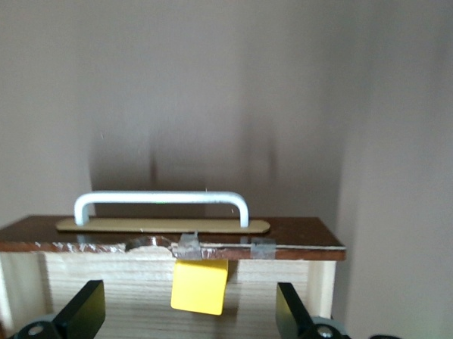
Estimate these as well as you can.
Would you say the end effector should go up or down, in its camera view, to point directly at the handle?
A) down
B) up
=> B)
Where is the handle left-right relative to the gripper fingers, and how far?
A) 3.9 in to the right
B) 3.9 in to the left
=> B)
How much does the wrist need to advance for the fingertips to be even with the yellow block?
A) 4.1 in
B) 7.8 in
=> A)
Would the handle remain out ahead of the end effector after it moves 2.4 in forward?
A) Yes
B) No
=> A)
